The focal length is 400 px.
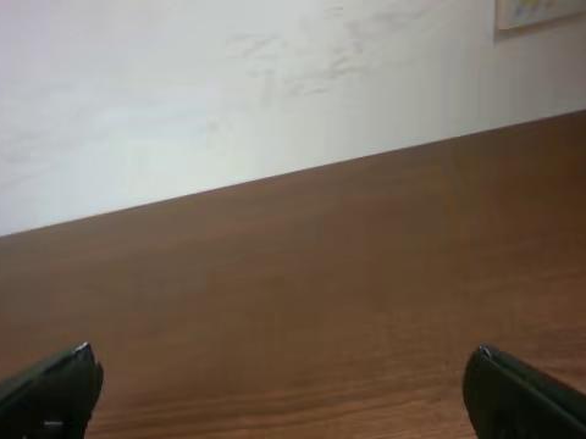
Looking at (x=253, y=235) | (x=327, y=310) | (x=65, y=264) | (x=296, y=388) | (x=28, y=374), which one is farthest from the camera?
(x=65, y=264)

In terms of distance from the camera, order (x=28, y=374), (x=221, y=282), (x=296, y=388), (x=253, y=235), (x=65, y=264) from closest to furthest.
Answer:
(x=28, y=374), (x=296, y=388), (x=221, y=282), (x=253, y=235), (x=65, y=264)

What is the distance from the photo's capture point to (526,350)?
278 mm

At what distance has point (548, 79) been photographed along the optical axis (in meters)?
0.587

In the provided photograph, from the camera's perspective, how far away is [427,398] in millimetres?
262

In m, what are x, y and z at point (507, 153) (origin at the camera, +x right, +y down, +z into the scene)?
(0.287, -0.089, 0.537)

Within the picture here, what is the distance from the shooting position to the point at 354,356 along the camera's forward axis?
302 millimetres

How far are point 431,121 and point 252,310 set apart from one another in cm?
41.7

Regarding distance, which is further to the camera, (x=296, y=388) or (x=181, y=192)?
(x=181, y=192)

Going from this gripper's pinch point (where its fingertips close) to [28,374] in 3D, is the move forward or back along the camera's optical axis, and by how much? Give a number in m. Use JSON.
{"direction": "back", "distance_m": 0.023}

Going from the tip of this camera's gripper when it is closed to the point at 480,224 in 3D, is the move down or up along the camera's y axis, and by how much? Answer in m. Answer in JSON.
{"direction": "up", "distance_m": 0.029}

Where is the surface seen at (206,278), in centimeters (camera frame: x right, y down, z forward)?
(-9.3, 6.4, 42.8)

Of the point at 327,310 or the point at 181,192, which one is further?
the point at 181,192

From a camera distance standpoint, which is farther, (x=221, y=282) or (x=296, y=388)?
(x=221, y=282)

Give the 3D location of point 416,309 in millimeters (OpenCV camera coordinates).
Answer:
(102, 74, 330)

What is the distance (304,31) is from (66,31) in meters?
0.317

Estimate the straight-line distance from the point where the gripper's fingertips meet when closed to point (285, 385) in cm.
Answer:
21.6

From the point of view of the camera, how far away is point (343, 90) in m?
0.576

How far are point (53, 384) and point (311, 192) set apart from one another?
490mm

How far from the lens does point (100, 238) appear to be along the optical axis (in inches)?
22.15

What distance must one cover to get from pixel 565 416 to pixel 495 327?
0.264m

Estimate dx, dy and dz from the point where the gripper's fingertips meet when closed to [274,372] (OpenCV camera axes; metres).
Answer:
(-0.012, 0.083, 0.208)

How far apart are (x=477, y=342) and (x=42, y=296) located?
46.4 centimetres

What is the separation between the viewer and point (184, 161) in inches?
24.11

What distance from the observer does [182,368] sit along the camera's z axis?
1.065ft

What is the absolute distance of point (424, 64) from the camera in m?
0.565

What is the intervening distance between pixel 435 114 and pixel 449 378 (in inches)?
17.31
